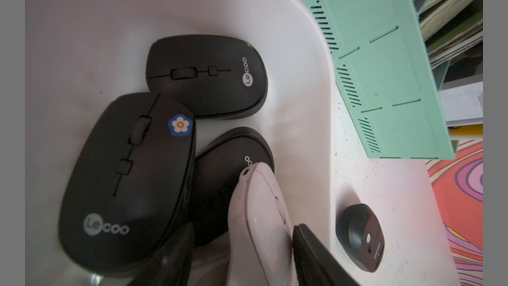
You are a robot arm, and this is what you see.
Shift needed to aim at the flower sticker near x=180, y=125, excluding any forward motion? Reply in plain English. Getting the TCP in line with the flower sticker near x=180, y=125 takes 3.8 centimetres left and 5.6 centimetres up.
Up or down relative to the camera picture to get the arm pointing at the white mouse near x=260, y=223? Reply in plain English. To face the white mouse near x=260, y=223 head-on, the arm should shift in its camera frame up.
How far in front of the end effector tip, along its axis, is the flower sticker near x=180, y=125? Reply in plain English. Along where the gripper points, the separation between its tips and the flower sticker near x=180, y=125 is 2.2 centimetres.
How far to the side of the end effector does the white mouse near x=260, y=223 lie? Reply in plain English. Centering the tool tip on the white mouse near x=260, y=223 calls for a sideways translation of 0.7 centimetres right.
